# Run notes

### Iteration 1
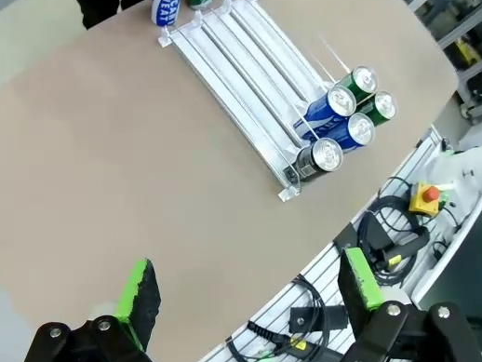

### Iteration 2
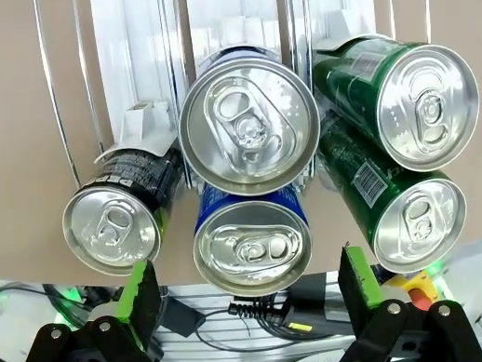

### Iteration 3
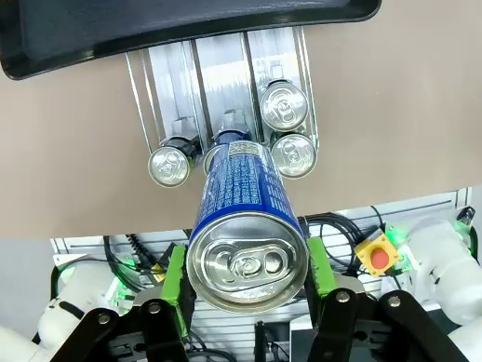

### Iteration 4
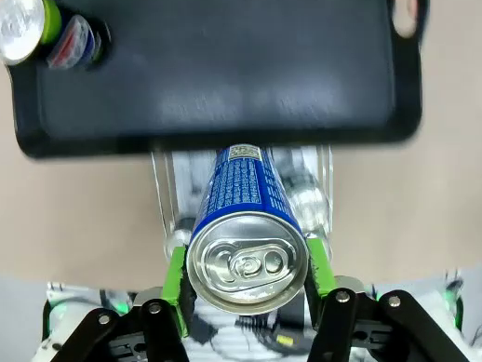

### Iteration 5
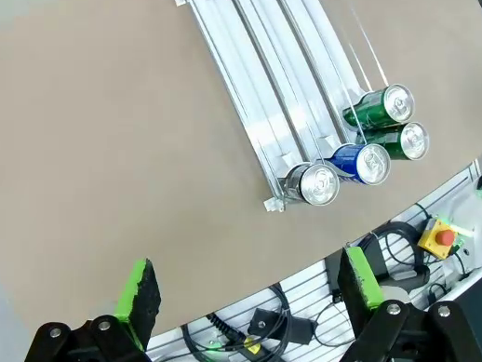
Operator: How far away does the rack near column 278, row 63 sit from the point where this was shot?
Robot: 51.4 cm
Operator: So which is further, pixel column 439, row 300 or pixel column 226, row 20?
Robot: Pixel column 439, row 300
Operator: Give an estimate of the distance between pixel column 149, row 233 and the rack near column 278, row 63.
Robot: 33.5 cm
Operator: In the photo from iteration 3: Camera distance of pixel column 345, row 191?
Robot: 52.5 cm
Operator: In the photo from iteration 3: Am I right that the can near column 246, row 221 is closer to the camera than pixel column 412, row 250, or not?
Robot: Yes
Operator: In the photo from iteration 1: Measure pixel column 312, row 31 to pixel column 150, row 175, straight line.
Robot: 46.8 cm
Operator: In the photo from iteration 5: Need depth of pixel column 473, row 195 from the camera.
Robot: 74.5 cm
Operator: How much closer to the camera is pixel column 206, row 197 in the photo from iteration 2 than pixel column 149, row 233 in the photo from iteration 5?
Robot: 34.2 cm
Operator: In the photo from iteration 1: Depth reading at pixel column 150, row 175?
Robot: 53.8 cm
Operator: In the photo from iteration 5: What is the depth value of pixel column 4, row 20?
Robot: 119.7 cm
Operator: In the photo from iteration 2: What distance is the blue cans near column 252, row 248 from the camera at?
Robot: 14.0 cm
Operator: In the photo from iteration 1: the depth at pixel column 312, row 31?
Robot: 68.6 cm
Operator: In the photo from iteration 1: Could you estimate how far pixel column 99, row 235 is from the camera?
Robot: 49.8 cm
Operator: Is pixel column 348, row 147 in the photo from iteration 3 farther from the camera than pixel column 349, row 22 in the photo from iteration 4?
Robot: Yes
